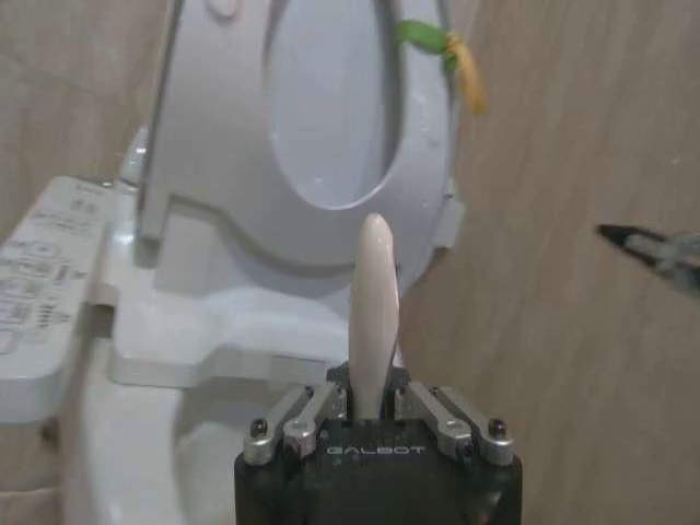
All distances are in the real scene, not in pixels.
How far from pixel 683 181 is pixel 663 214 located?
1.70 inches

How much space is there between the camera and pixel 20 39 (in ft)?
1.816

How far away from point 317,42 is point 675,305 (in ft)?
1.928

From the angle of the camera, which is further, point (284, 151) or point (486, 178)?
point (486, 178)

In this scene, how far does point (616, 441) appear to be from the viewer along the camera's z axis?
557mm

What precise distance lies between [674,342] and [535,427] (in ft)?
0.795

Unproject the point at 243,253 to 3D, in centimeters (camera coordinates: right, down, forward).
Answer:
(-13.9, -1.5, 44.5)

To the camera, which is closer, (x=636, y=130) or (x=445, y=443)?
(x=445, y=443)

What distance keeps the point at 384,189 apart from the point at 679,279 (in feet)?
0.997

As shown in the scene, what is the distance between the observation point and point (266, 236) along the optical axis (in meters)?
0.439

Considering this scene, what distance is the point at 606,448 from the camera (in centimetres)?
56.7

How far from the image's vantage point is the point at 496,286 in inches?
30.09

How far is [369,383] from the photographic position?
16.5 centimetres

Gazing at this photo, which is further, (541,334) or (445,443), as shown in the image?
(541,334)

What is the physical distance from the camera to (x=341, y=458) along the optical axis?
117mm

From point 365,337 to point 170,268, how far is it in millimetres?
320

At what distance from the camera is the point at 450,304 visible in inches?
33.77

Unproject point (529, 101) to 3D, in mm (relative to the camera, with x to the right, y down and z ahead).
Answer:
(371, -267, 745)

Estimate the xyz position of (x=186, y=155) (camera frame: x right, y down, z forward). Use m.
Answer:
(-0.174, -0.088, 0.366)

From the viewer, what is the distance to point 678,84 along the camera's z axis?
1.808 feet

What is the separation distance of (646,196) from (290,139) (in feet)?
1.854

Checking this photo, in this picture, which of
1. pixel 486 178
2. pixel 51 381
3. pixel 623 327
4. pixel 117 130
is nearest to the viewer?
pixel 51 381

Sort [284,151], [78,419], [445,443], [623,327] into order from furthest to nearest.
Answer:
[623,327] → [284,151] → [78,419] → [445,443]
